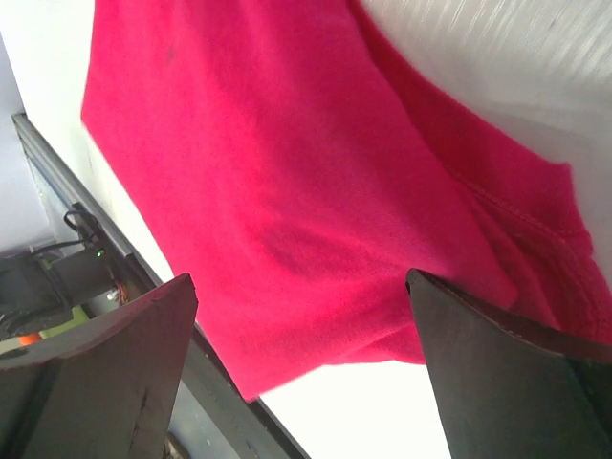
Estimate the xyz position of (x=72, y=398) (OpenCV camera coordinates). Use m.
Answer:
(-0.045, 0.031, 0.070)

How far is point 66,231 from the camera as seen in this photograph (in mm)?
634

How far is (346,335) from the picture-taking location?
0.180m

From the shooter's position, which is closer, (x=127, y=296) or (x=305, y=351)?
(x=305, y=351)

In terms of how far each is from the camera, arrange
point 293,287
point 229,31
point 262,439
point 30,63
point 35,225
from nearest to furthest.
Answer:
point 229,31 → point 293,287 → point 262,439 → point 30,63 → point 35,225

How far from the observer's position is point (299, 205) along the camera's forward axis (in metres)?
0.169

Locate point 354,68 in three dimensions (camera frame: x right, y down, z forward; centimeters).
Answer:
(1.7, -5.8, 13.1)

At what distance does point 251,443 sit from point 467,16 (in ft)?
1.392

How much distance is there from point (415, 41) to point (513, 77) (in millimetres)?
33

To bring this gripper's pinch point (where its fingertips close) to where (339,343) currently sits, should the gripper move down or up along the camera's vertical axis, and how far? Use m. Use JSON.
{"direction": "down", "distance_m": 0.036}

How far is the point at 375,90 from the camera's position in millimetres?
129

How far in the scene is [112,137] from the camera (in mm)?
278

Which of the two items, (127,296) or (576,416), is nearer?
(576,416)

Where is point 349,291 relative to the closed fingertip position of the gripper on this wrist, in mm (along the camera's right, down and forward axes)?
(21, 8, 23)

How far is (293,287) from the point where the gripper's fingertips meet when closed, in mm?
47

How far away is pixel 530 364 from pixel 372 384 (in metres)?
0.152

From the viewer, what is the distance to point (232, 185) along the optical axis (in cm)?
19.7

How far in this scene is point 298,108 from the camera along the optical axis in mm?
149

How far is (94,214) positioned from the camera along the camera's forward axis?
1.560 ft

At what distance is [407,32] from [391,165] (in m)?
0.043

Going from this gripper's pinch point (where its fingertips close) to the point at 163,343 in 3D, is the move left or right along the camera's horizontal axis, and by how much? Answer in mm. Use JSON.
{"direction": "left", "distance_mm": 43}

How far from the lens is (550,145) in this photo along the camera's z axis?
0.106m

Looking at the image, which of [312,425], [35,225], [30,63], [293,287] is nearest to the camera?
[293,287]

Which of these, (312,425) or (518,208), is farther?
(312,425)

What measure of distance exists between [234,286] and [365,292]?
0.097 meters

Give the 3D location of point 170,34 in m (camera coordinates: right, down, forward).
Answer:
(-0.070, -0.102, 0.189)

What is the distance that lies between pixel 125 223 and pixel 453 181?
37.4 cm
